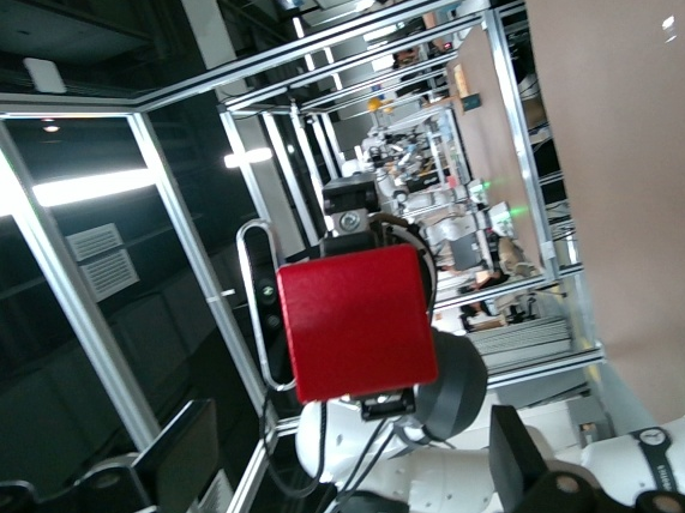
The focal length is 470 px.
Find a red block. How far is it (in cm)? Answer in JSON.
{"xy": [355, 317], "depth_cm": 16.3}
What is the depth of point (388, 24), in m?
1.313
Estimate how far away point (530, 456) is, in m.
0.116
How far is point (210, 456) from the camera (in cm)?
14.6
